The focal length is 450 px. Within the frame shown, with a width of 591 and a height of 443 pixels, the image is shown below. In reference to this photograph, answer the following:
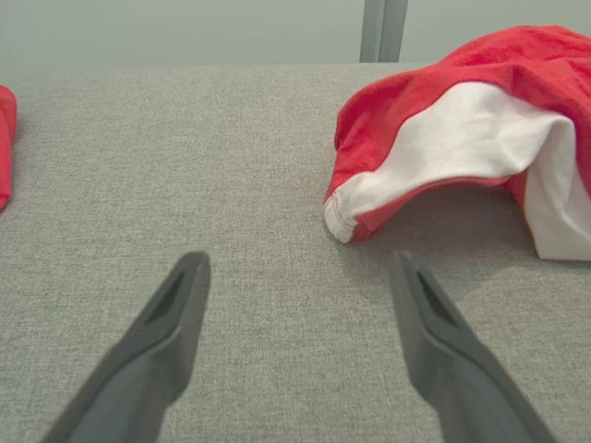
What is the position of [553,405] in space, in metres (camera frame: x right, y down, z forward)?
(0.098, 0.070, 0.167)

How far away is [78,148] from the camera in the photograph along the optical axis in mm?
293

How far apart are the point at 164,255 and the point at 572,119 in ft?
0.606

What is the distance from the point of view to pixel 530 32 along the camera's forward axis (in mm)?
256

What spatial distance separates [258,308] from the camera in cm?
19.5

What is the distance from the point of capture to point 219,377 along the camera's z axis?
17.2 cm

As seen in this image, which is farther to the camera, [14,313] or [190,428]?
[14,313]

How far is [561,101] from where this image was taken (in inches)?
6.84

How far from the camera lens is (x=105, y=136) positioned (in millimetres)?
304

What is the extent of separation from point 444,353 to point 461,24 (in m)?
0.791

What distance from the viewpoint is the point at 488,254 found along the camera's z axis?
0.220 metres

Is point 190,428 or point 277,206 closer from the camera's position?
point 190,428

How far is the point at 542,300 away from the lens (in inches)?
7.87

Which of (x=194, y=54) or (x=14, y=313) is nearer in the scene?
(x=14, y=313)

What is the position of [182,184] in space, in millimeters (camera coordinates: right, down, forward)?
(-65, -22, 261)

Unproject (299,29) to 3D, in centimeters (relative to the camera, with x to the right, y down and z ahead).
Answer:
(0.7, -30.1, 71.8)

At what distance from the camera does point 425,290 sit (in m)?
0.091

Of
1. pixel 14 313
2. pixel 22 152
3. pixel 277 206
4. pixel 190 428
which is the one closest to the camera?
pixel 190 428

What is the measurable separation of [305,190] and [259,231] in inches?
1.64

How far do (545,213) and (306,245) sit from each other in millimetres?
108

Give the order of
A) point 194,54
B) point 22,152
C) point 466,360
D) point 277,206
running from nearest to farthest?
point 466,360
point 277,206
point 22,152
point 194,54

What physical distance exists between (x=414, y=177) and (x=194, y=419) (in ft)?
0.389

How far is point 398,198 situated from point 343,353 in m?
0.066
